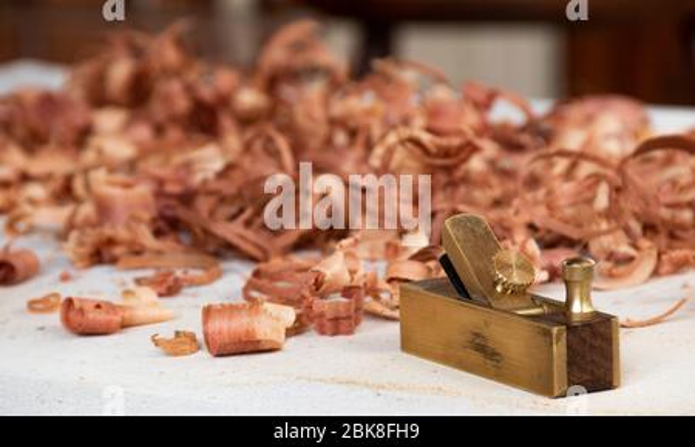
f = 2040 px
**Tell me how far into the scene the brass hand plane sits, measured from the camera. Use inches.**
28.5 inches

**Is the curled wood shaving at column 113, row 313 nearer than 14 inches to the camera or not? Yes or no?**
no

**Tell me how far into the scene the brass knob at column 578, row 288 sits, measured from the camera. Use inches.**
28.4 inches

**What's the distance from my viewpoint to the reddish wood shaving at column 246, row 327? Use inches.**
30.7 inches

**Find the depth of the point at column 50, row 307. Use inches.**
33.8 inches

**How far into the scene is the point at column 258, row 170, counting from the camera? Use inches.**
37.7 inches

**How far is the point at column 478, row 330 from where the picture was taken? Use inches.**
29.1 inches

